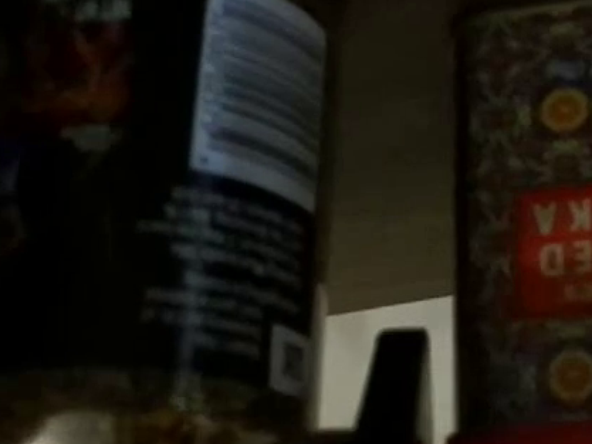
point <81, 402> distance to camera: 5.3 inches
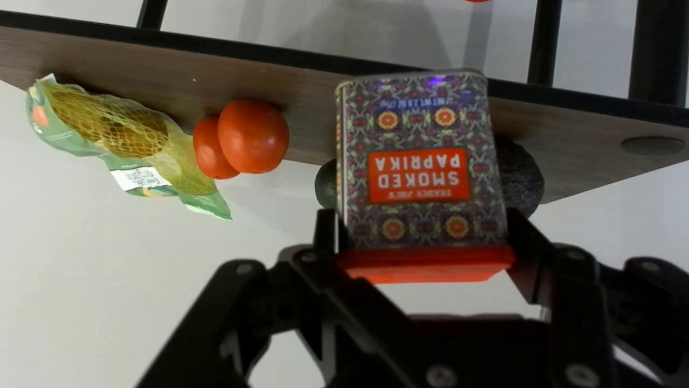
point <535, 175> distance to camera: 10.9 inches
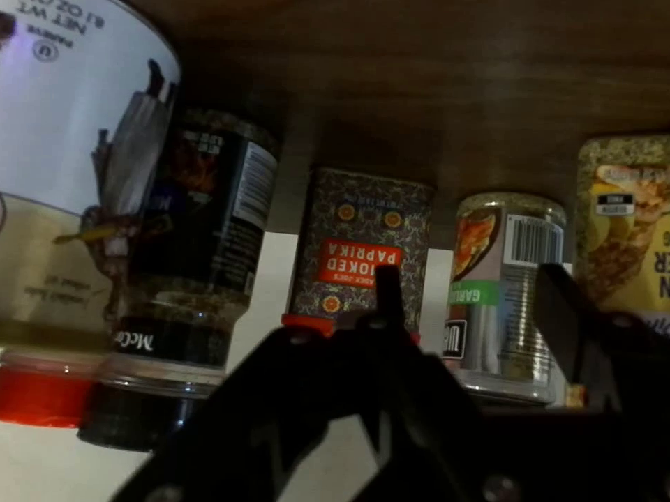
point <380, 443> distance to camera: 4.2 inches
